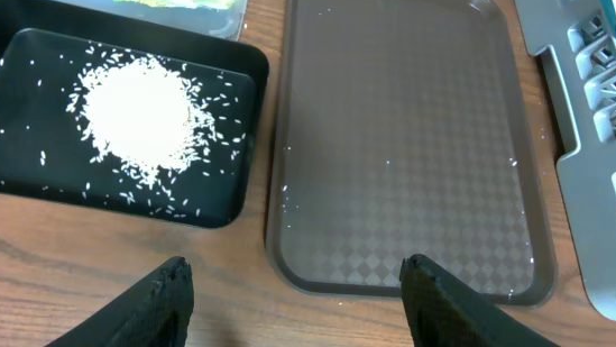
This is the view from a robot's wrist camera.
Q: Report fingertip-to-black tray located at x=3, y=121 range.
A: That's about 14.2 inches.
Q: How far in front of the end effector tip, along its axis, is the brown tray located at x=405, y=179?
A: Looks like 10.4 inches.
Q: Does the brown tray located at x=405, y=179 appear on the left or right relative to the tool tip?
A: That's right.
